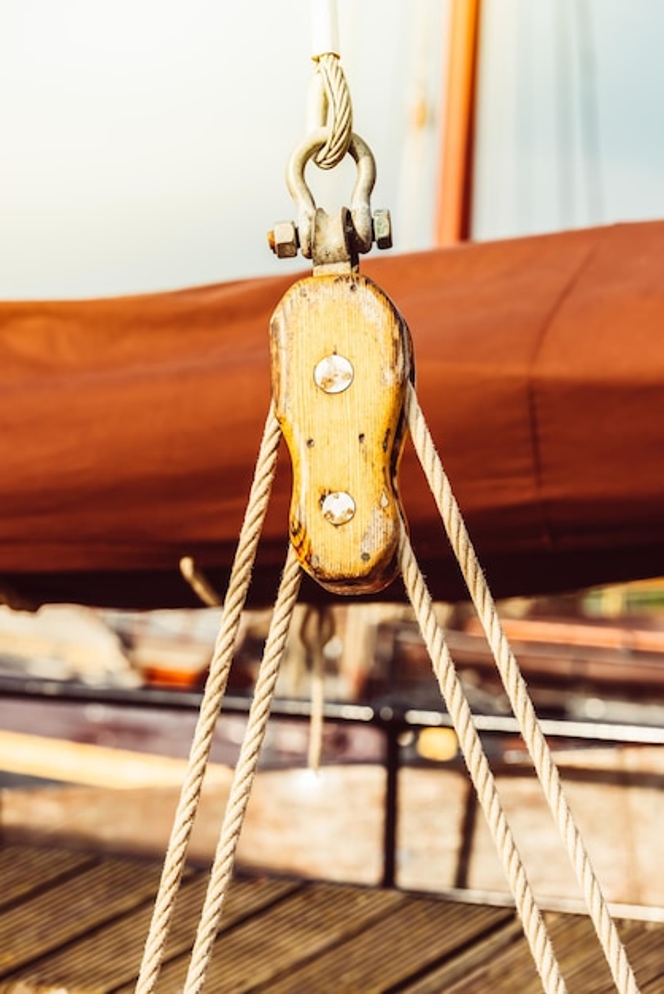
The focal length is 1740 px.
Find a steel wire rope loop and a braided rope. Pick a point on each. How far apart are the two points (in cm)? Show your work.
Steel wire rope loop: at (332, 110), depth ~ 145.8 cm
Braided rope: at (480, 770), depth ~ 143.9 cm
Difference across the image ~ 56.4 cm
Depth difference = 145.8 - 143.9 = 1.9 cm
Straight-line distance = sqrt(difference across the image**2 + depth difference**2) = sqrt(56.4**2 + 1.9**2) = 56.4 cm
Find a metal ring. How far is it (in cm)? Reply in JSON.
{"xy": [356, 197], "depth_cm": 146.6}
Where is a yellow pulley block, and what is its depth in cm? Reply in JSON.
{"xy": [340, 396], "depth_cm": 144.5}
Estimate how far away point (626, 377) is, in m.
1.977
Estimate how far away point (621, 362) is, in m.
1.984
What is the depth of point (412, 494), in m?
2.137
